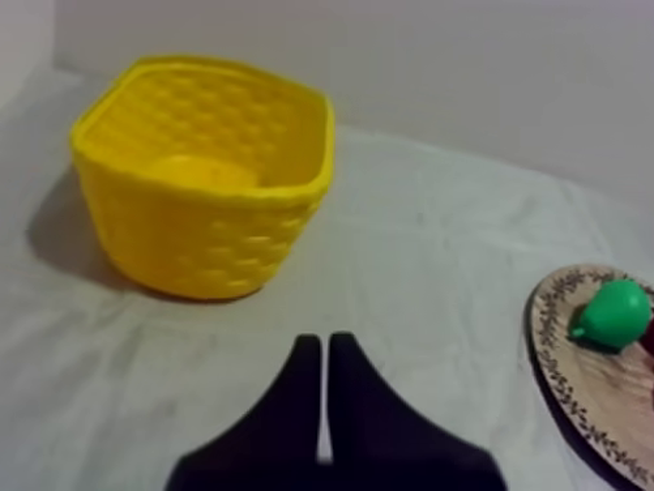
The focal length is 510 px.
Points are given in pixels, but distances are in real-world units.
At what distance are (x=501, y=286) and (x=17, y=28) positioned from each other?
65.1 cm

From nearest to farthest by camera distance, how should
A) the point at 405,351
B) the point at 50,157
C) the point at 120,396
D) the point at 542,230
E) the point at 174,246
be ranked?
1. the point at 120,396
2. the point at 174,246
3. the point at 405,351
4. the point at 50,157
5. the point at 542,230

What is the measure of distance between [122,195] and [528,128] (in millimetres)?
610

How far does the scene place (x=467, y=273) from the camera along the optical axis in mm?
500

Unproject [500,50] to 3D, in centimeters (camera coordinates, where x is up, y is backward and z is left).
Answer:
(27.3, -64.2, -24.5)

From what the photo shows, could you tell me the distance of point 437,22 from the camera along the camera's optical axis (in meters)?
0.622

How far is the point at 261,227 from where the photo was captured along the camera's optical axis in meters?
0.337

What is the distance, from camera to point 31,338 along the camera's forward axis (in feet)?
1.025

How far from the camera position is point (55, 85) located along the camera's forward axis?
600 millimetres

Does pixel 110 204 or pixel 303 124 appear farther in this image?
pixel 303 124

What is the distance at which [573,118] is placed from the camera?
0.696 metres

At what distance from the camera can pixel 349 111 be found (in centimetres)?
69.4

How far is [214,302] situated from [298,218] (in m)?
0.102

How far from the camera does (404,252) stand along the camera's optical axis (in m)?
0.502

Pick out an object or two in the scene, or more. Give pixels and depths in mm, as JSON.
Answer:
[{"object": "basket", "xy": [206, 170], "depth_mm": 523}]

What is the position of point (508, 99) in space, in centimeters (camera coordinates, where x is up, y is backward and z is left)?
(21.2, -68.3, -26.5)

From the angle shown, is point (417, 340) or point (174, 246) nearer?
point (174, 246)

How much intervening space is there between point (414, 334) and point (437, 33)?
1.405 feet
